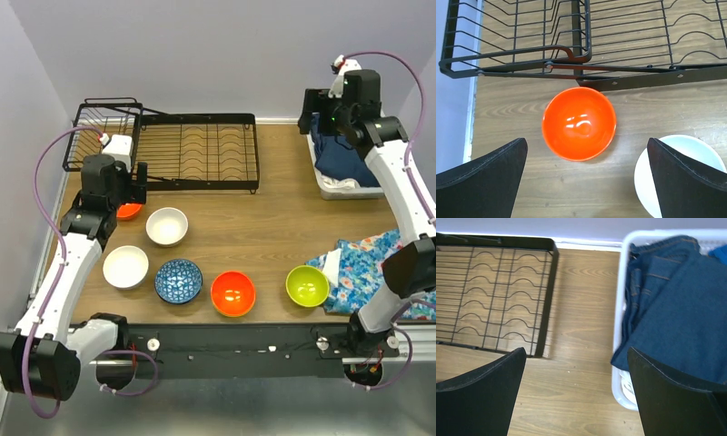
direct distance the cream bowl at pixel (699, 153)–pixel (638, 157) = 9.3 cm
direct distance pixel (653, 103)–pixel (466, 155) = 36.5 cm
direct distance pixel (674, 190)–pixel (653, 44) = 34.0 cm
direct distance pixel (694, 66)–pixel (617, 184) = 21.1 cm
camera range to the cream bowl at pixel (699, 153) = 28.5 cm
